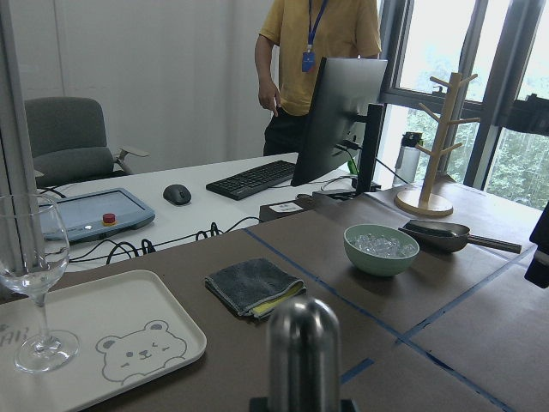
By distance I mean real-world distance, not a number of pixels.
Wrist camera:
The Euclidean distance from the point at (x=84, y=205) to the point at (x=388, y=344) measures 33.5 in.
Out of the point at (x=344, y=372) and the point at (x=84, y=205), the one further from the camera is the point at (x=84, y=205).
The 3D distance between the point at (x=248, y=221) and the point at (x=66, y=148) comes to 52.9 in.
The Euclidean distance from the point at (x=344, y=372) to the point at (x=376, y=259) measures 9.0 in.
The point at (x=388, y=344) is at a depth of 21.9 in.
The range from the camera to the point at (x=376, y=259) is 26.7 in.
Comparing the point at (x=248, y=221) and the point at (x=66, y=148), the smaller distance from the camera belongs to the point at (x=248, y=221).
